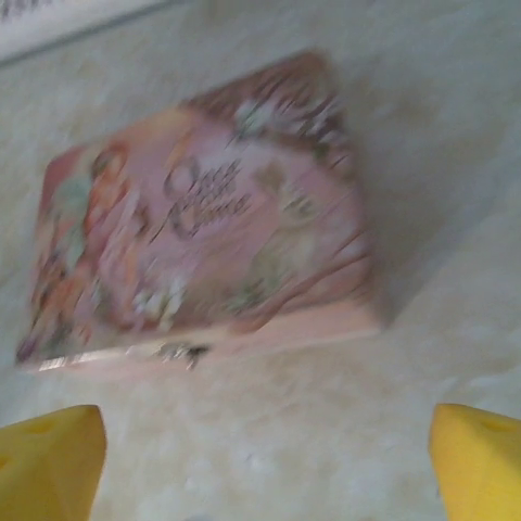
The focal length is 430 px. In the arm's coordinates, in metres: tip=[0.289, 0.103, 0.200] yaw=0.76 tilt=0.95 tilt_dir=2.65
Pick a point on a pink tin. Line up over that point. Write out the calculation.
Pink tin: pixel (201, 233)
Where the gripper would land: (397, 446)
Error right in the picture ~ -0.089 m
Error up in the picture ~ 0.120 m
Picture right, in the arm's axes = (cos(yaw), sin(yaw)) = (cos(0.76), sin(0.76)) = (0.725, 0.689)
Picture up, in the arm's axes = (-sin(yaw), cos(yaw)) = (-0.689, 0.725)
Move = error right * picture right + error up * picture up = -0.089 * (0.725, 0.689) + 0.120 * (-0.689, 0.725) = (-0.147, 0.026) m
New position = tip + move = (0.289, 0.103) + (-0.147, 0.026) = (0.142, 0.129) m
Length of the move = sqrt((-0.147)**2 + 0.026**2) = 0.149 m
Lined up to begin with (within 0.02 m)? 0.149 >= 0.02, so no
